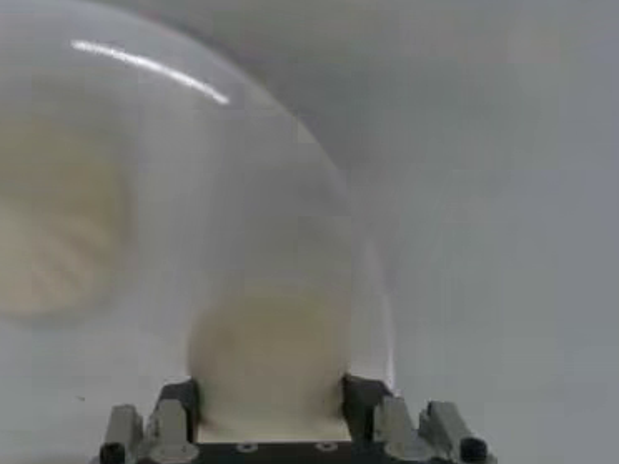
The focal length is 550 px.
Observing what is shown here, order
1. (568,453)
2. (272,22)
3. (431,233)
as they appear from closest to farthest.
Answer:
1. (272,22)
2. (431,233)
3. (568,453)

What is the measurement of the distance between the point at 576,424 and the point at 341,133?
222mm

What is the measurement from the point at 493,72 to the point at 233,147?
154 millimetres

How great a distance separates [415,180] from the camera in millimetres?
292

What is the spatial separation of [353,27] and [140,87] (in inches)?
4.49

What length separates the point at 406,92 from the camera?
0.949 feet

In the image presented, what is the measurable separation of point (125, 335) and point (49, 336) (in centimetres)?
3.3

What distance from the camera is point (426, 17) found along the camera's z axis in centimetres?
29.3

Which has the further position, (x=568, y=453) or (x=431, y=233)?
(x=568, y=453)

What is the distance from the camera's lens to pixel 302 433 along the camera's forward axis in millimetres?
221

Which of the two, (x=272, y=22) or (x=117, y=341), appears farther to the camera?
(x=272, y=22)

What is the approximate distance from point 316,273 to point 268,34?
0.115 metres

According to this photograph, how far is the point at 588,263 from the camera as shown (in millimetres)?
332

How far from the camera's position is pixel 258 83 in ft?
0.860

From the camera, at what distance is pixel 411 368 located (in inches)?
11.50

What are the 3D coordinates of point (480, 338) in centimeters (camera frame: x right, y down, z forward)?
(9.2, 5.8, 30.7)

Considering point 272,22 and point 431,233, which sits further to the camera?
point 431,233

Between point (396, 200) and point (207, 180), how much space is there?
0.102 meters

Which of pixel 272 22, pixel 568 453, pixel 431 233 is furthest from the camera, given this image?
pixel 568 453

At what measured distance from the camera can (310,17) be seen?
0.888 feet

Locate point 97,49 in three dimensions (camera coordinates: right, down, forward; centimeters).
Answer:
(-8.4, -7.2, 21.3)

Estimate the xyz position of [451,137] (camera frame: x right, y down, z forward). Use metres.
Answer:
(0.073, -0.049, 0.299)

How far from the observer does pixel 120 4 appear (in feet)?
0.785
